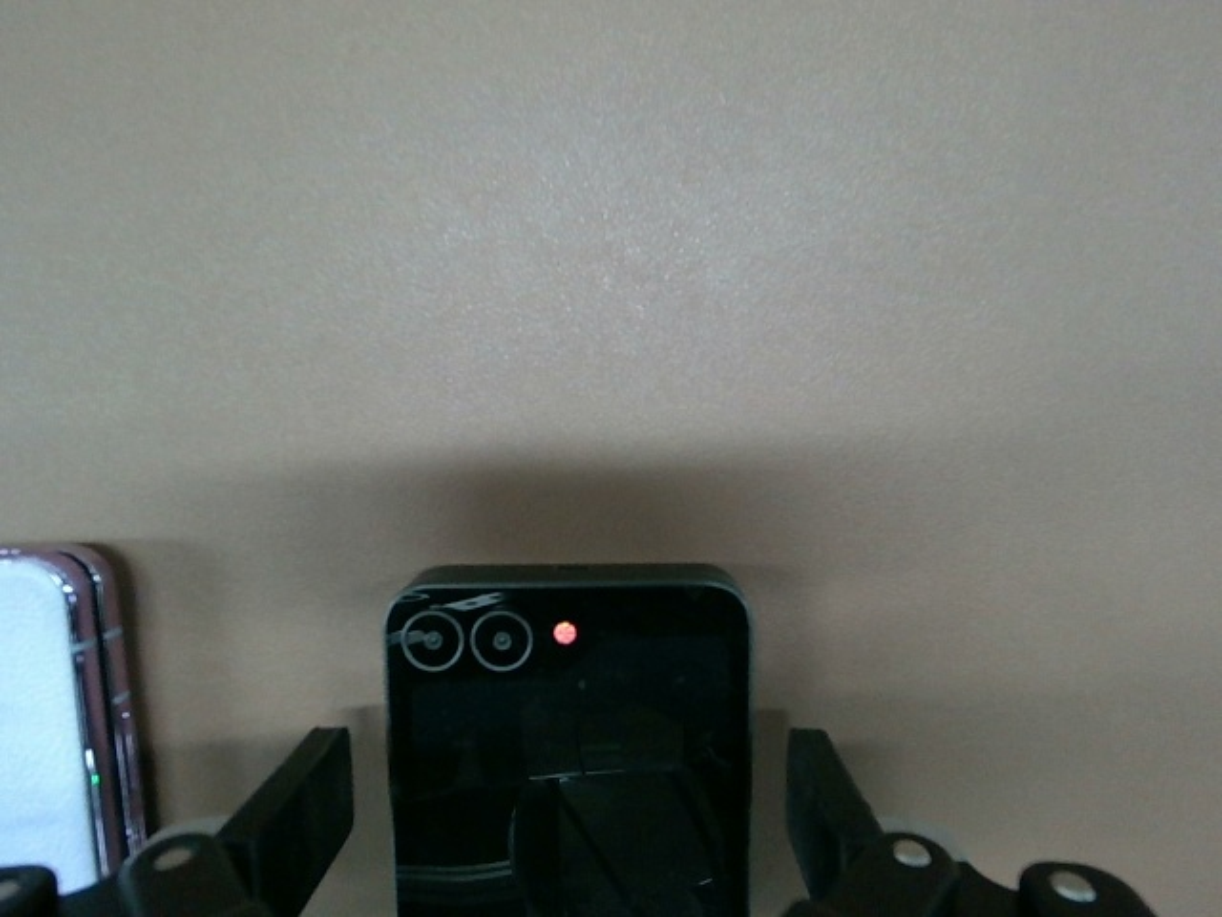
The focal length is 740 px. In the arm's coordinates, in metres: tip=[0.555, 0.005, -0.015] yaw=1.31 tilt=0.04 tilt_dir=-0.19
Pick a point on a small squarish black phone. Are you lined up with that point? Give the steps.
Small squarish black phone: at (569, 702)
Spot straight below the gripper: (570, 746)
Gap right in the picture ≈ 0.003 m
Gap up in the picture ≈ 0.021 m
Picture right, in the arm's axes = (cos(yaw), sin(yaw)) = (cos(1.31), sin(1.31)) = (0.258, 0.966)
Picture up, in the arm's axes = (-sin(yaw), cos(yaw)) = (-0.966, 0.258)
Move = gap right · picture right + gap up · picture up = 0.003 · (0.258, 0.966) + 0.021 · (-0.966, 0.258) = (-0.020, 0.008) m
New position = tip + move = (0.555, 0.005) + (-0.020, 0.008) = (0.535, 0.013) m
Distance to move = √((-0.020)² + 0.008²) = 0.022 m
Lined up (within 0.02 m)? 0.022 ≥ 0.02, so no
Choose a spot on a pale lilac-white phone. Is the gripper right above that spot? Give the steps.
Pale lilac-white phone: at (69, 759)
Spot straight below the gripper: (570, 746)
Gap right in the picture ≈ -0.094 m
Gap up in the picture ≈ 0.011 m
Picture right, in the arm's axes = (cos(yaw), sin(yaw)) = (cos(1.31), sin(1.31)) = (0.258, 0.966)
Picture up, in the arm's axes = (-sin(yaw), cos(yaw)) = (-0.966, 0.258)
Move = gap right · picture right + gap up · picture up = -0.094 · (0.258, 0.966) + 0.011 · (-0.966, 0.258) = (-0.035, -0.088) m
New position = tip + move = (0.555, 0.005) + (-0.035, -0.088) = (0.520, -0.083) m
Distance to move = √((-0.035)² + (-0.088)²) = 0.095 m
Lined up (within 0.02 m)? 0.095 ≥ 0.02, so no
